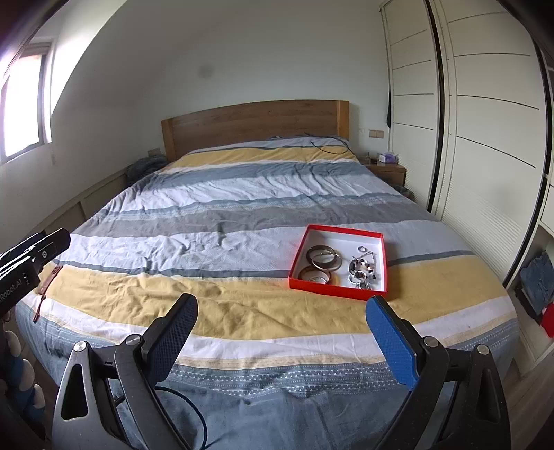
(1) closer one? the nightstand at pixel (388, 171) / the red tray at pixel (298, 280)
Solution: Closer: the red tray
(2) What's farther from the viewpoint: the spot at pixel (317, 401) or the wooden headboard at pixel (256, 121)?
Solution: The wooden headboard at pixel (256, 121) is the farther one.
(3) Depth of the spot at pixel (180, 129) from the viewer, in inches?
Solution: 70.2 in or so.
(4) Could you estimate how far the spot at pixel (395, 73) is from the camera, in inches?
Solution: Maybe 56.2 in.
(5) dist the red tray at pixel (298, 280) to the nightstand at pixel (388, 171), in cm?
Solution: I'd say 173.7 cm.
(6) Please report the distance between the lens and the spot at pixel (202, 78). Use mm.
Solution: Approximately 1573 mm.
